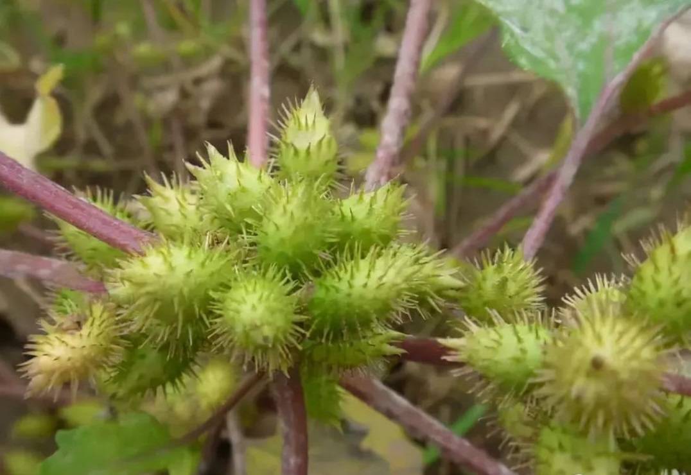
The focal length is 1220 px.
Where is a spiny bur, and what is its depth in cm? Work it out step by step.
Location: (605, 373)
Endpoints: (585, 312), (625, 435)
Apparent size = sqrt((625 - 585)^2 + (435 - 312)^2) = 129 px
Actual size: about 1.7 cm
Depth = focal length * actual size / apparent size = 1220 * 1.7 / 129 = 16.1 cm
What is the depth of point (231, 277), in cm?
17.0
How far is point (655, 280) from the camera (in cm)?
16.6
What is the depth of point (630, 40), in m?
0.199
